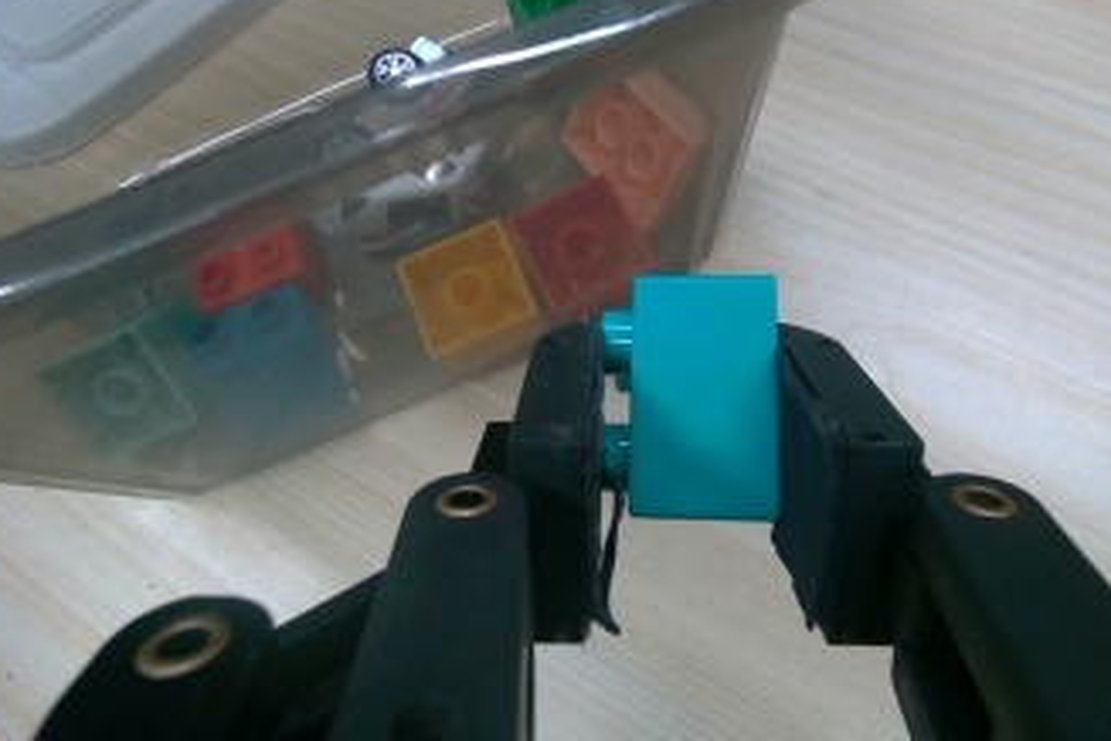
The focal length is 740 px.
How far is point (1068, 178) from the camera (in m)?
0.234
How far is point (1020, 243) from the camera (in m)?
0.226
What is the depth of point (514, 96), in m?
0.103
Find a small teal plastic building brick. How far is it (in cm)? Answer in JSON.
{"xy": [691, 345], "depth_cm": 9.7}
